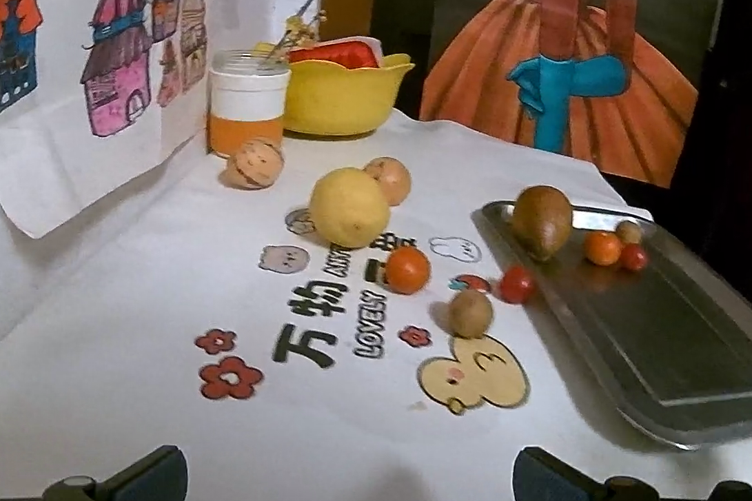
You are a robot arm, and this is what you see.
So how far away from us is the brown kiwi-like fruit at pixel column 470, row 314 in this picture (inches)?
Somewhere near 11.0 in.
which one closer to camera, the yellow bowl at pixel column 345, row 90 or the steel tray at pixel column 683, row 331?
It's the steel tray.
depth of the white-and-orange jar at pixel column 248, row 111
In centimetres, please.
Roughly 47.2 cm.
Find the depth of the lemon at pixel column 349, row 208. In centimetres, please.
About 33.5 cm from the camera.
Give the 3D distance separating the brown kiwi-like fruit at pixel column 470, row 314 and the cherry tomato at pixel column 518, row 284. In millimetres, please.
My estimate is 62 mm.
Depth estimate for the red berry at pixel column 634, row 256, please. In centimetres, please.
37.4 cm from the camera.
